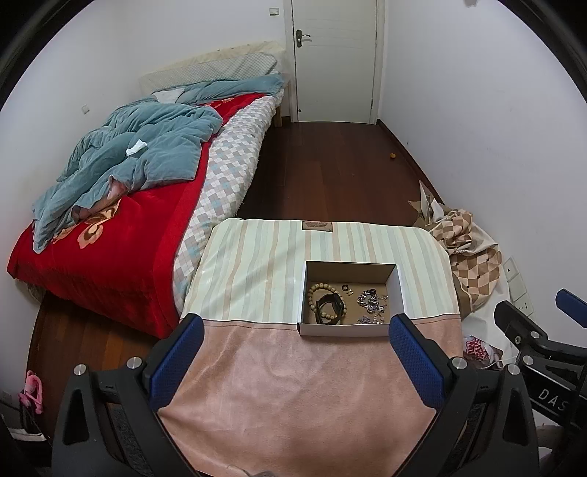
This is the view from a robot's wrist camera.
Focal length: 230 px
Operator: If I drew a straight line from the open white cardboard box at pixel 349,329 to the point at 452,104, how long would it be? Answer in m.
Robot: 1.351 metres
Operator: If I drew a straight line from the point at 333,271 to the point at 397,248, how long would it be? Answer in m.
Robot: 0.195 metres
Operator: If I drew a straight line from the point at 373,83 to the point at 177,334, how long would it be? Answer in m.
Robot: 2.538 metres
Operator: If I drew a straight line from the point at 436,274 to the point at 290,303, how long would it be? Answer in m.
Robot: 0.342 metres
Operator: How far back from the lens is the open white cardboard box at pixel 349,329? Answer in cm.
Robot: 34.5 centimetres
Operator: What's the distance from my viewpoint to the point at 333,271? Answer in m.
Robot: 0.427 metres
